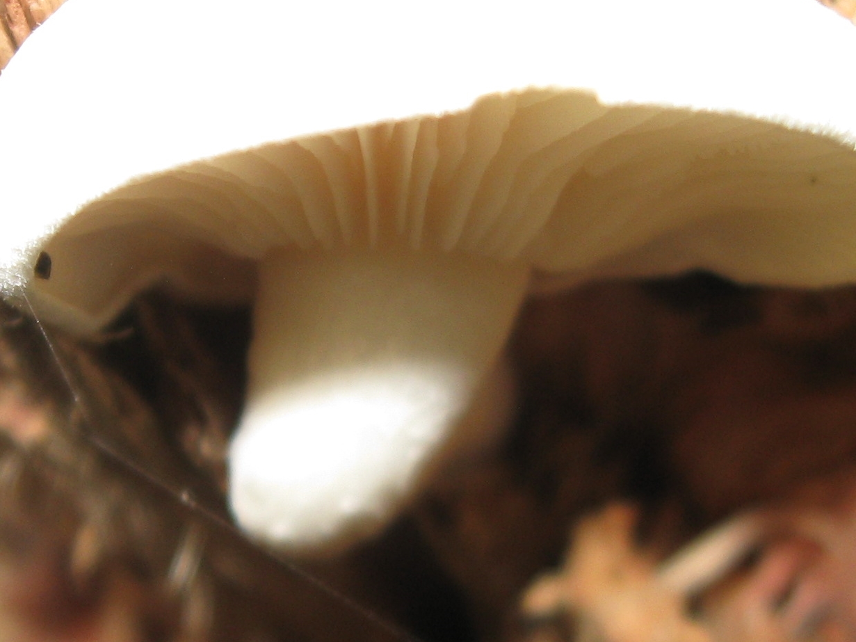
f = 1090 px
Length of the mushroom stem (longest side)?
Approx. 2.1 centimetres.
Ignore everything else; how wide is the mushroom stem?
Approx. 1.4 centimetres.
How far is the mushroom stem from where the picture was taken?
Approx. 6.5 centimetres.
